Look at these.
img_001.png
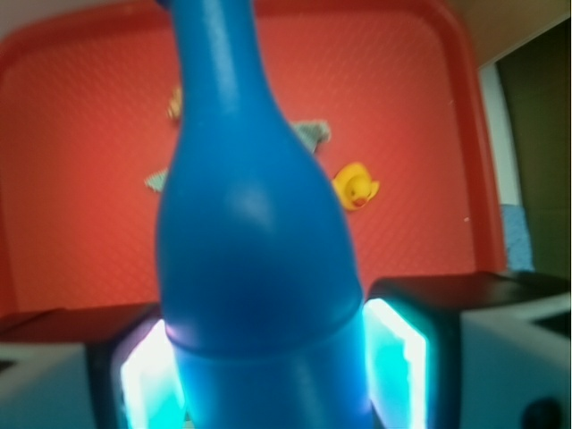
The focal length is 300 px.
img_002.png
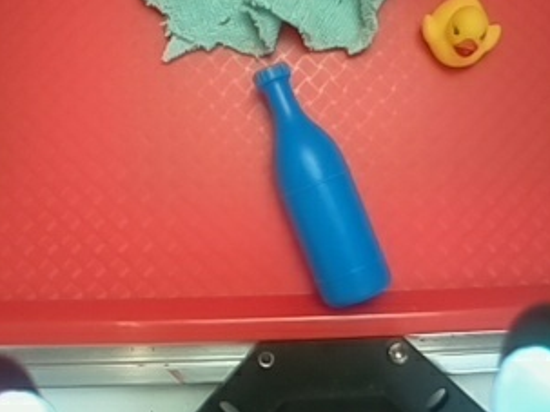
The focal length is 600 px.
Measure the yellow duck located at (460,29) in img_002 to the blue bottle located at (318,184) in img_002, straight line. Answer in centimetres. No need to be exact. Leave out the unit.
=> 9
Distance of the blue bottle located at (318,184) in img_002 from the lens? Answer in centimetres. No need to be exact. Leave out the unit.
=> 25
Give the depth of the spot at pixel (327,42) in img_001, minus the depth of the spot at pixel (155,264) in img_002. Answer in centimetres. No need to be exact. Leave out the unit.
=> -5
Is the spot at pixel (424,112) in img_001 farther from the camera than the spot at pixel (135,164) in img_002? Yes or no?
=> No
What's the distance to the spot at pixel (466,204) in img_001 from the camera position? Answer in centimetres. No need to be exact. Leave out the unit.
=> 24
